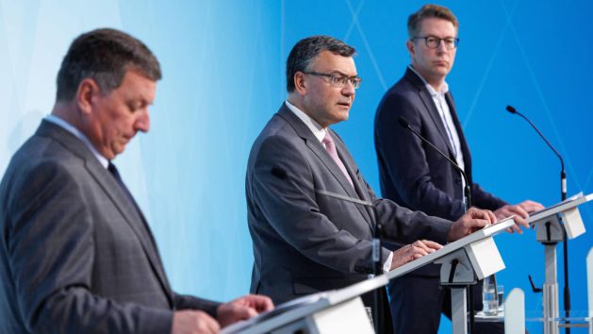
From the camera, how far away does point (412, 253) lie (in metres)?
6.96

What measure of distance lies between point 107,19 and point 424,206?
1.70 m

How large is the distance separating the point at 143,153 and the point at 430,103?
1.55 meters

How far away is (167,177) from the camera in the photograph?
9.28m

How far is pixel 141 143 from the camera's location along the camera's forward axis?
8.84 m

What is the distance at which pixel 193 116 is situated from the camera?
977cm

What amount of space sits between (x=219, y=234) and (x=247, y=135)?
32.8 inches

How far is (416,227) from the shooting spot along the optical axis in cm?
796

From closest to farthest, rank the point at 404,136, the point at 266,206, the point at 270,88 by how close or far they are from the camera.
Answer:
the point at 266,206 < the point at 404,136 < the point at 270,88

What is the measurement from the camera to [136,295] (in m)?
4.58

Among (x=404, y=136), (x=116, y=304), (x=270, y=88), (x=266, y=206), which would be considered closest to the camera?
(x=116, y=304)

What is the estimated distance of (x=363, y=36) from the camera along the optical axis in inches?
489

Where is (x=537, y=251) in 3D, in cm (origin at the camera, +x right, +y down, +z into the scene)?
(166, 58, 1362)

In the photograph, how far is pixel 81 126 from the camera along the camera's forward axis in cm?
461

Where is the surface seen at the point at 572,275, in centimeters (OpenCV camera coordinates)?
(189, 74, 1352)

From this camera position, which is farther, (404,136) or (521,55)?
(521,55)

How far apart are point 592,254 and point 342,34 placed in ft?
9.74

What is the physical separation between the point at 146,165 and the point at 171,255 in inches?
25.1

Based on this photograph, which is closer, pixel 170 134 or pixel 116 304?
pixel 116 304

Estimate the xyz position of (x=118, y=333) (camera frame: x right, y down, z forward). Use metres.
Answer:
(-0.37, 0.35, 4.14)

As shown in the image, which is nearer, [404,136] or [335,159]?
[335,159]

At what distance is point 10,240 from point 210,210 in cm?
580

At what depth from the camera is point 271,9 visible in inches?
457
